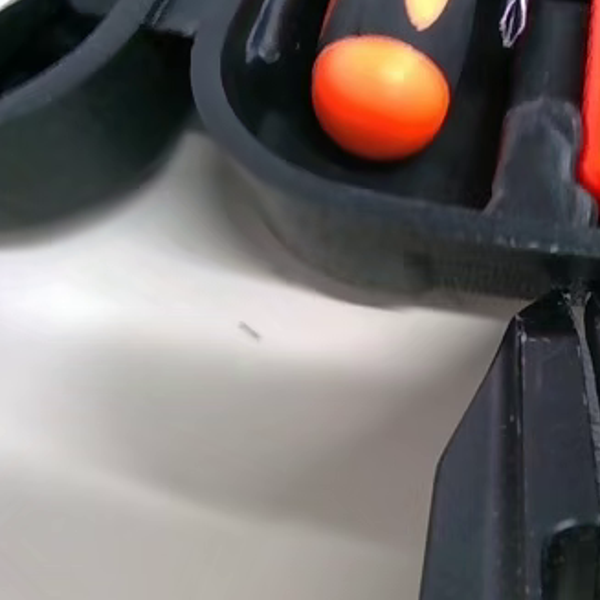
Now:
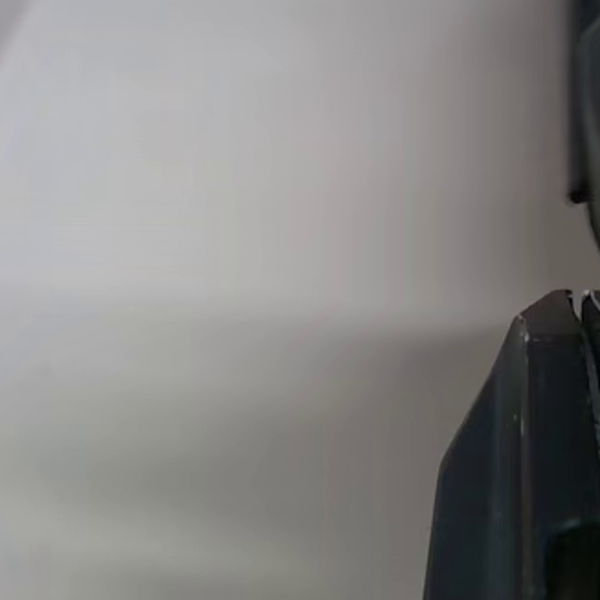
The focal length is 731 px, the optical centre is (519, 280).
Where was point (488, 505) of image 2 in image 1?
on the gripper
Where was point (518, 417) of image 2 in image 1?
on the gripper
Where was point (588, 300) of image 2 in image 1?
on the gripper
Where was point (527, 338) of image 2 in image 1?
on the gripper
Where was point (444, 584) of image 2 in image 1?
on the gripper
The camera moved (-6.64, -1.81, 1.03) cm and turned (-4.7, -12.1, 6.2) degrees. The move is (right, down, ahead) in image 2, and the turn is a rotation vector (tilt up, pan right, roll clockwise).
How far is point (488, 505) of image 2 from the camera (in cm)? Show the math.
Same point in image 1: it moves with the camera, so can't triangulate
Estimated depth ≈ 6.1 cm
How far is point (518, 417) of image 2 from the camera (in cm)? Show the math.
Same point in image 1: it moves with the camera, so can't triangulate
Estimated depth ≈ 6.9 cm
